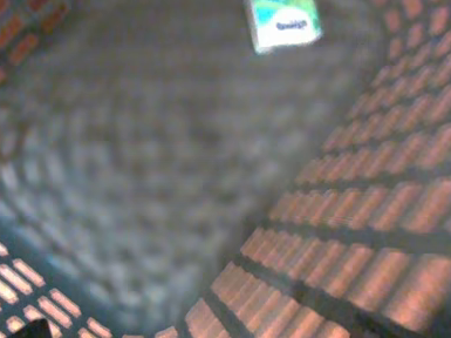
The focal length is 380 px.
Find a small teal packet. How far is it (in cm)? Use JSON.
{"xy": [285, 21], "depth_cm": 33.2}
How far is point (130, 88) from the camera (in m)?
0.323
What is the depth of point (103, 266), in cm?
30.7
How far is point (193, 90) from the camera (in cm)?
32.8
